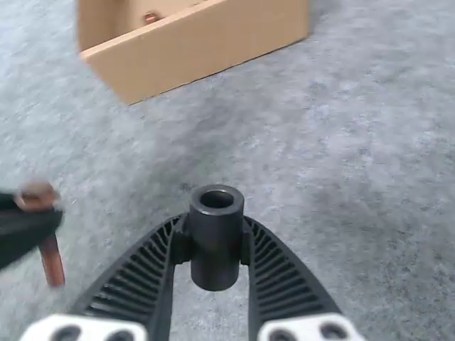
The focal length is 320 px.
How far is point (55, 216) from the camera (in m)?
0.169
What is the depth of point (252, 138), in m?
0.263
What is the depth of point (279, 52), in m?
0.294
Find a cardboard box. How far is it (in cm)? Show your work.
Position in the image: (201, 38)
Opposite edges: (80, 51), (270, 51)
Size in pixels = 270 - 80 = 190 px
Actual size ≈ 15.9 cm
Depth = focal length * actual size / size in pixels = 320 * 15.9 / 190 = 26.8 cm
